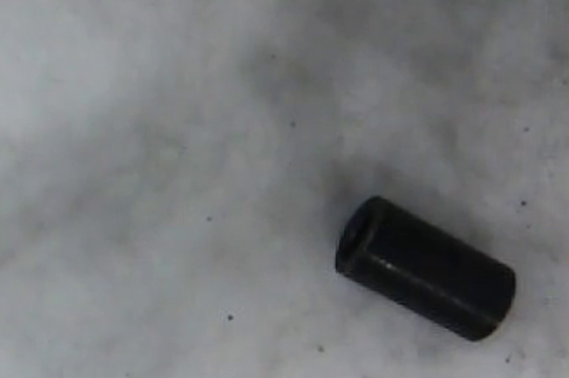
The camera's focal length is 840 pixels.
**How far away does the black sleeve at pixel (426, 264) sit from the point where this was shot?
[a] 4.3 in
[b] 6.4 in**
b

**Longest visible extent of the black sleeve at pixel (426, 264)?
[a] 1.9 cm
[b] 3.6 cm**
b

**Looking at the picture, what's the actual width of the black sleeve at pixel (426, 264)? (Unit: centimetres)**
1.6 cm

